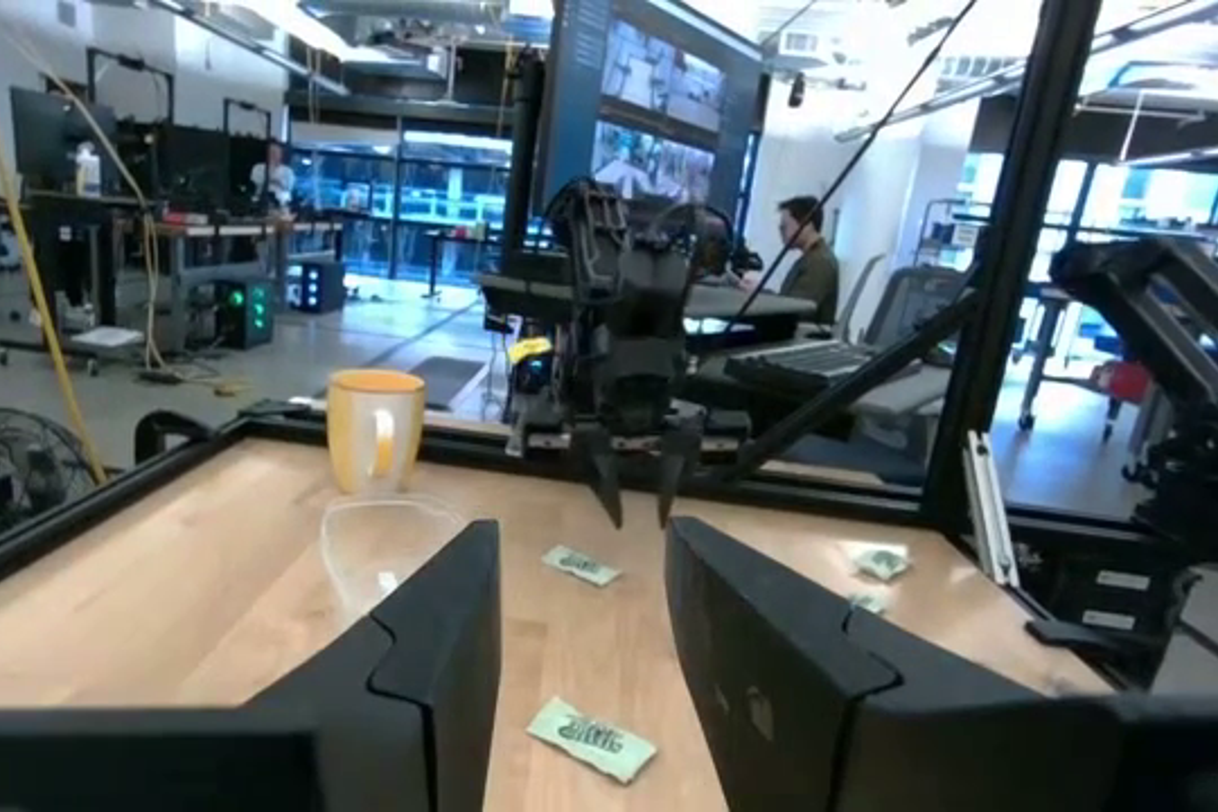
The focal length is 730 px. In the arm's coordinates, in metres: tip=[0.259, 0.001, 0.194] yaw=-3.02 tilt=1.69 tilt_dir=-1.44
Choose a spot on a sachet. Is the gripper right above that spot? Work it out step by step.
Sachet: at (589, 734)
Spot straight below the gripper: below the picture
Offset right in the picture ≈ 0.053 m
Offset up in the picture ≈ 0.224 m
Picture right, in the arm's axes = (cos(yaw), sin(yaw)) = (cos(-3.02), sin(-3.02)) = (-0.993, -0.121)
Picture up, in the arm's axes = (-sin(yaw), cos(yaw)) = (0.121, -0.993)
Move = offset right · picture right + offset up · picture up = 0.053 · (-0.993, -0.121) + 0.224 · (0.121, -0.993) = (-0.026, -0.229) m
Goal = tip + move = (0.259, 0.001) + (-0.026, -0.229) = (0.233, -0.228) m
Length of the move = √((-0.026)² + (-0.229)²) = 0.230 m
Lined up (within 0.02 m)? 0.230 ≥ 0.02, so no
